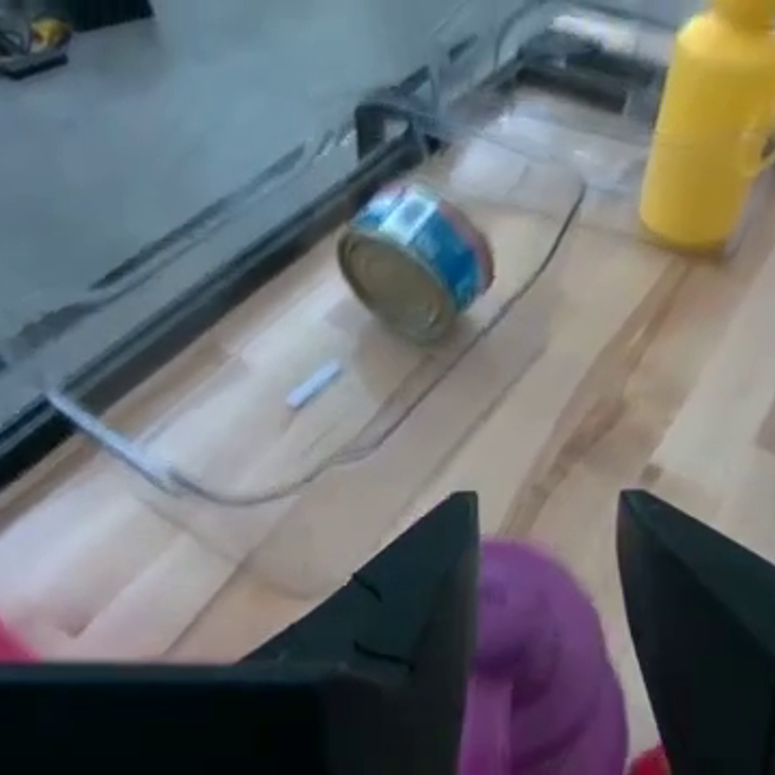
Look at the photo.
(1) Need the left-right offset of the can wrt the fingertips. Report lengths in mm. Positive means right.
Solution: -51
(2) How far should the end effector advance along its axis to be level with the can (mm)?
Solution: 275
